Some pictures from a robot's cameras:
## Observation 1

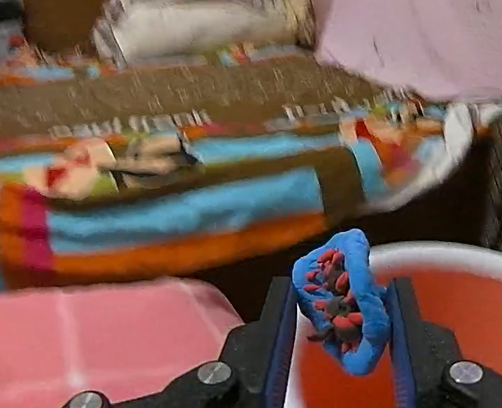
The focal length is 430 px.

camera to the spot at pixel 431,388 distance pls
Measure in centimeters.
6.9 cm
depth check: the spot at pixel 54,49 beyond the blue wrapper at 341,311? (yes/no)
yes
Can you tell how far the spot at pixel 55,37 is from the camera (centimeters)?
197.6 cm
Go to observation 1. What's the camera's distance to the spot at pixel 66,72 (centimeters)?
157.8 cm
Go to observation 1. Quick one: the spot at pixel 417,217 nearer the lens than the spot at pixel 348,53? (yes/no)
yes
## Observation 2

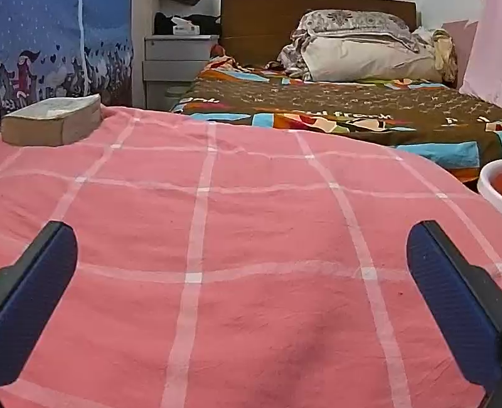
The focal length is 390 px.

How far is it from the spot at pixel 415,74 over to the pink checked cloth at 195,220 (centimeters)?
211.9 cm
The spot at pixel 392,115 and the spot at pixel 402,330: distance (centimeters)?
113.1 cm
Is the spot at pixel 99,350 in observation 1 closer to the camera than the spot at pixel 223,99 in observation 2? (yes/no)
yes
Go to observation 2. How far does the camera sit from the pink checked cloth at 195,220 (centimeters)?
26.6 cm
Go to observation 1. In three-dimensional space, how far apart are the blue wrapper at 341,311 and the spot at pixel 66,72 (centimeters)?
176.1 cm
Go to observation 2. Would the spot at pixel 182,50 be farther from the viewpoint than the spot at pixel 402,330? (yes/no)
yes
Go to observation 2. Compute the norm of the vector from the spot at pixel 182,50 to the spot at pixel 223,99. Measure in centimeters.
109.3 cm
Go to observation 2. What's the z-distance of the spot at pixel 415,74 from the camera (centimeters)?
199.1 cm
